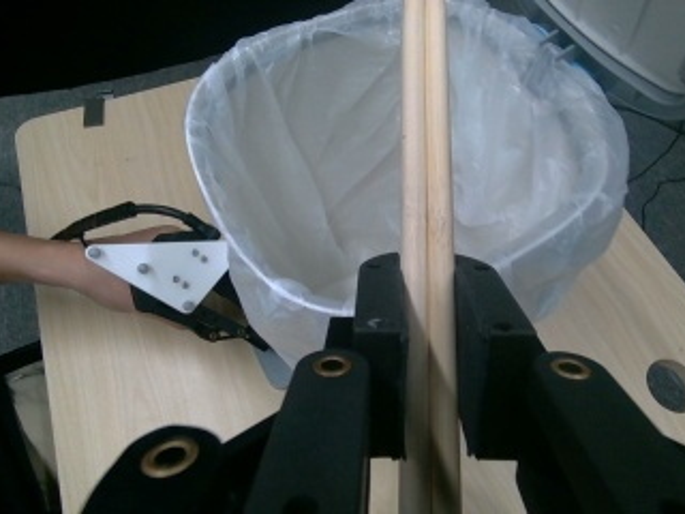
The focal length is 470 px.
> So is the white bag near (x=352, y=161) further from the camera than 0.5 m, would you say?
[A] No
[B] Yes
A
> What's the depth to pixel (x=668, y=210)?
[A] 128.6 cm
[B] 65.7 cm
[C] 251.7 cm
A
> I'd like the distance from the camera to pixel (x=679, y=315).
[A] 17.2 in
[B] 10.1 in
A
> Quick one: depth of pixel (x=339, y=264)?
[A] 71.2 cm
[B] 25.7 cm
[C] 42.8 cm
C
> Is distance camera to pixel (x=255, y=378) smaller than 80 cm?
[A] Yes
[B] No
A
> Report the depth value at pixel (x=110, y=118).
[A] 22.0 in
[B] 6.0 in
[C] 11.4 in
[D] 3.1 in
A
